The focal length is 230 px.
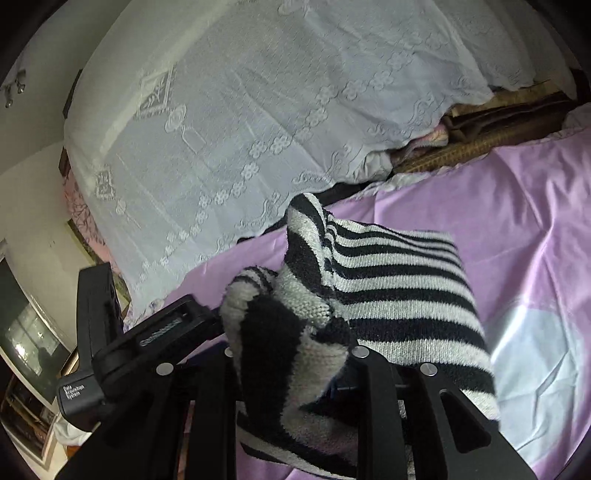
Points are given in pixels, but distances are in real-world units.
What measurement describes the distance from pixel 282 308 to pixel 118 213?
95.7 centimetres

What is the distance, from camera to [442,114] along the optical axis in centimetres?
32.9

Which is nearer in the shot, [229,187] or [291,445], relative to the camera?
[291,445]

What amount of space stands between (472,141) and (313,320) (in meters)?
0.526

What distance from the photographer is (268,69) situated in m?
0.388

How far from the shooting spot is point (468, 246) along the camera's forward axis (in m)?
0.212

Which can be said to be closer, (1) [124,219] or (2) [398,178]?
(2) [398,178]

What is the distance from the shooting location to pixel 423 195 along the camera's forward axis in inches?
12.27

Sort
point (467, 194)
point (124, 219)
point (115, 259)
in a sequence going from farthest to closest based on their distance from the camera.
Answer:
1. point (115, 259)
2. point (124, 219)
3. point (467, 194)

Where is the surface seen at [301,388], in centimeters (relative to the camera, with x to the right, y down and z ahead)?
(0.1, 4.4, 6.4)

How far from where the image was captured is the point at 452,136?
1.256 feet

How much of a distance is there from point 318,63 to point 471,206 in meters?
0.399

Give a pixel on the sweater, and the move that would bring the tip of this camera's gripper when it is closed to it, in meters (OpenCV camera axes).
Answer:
(303,332), offset (0.001, -0.012, -0.063)

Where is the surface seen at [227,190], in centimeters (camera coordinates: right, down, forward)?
(-19.3, -16.9, 59.7)

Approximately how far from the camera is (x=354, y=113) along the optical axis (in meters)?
0.402

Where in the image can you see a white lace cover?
(259, 111)

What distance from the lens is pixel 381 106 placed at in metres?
0.369

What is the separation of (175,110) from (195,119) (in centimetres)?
7.9

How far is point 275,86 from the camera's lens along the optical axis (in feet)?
1.357
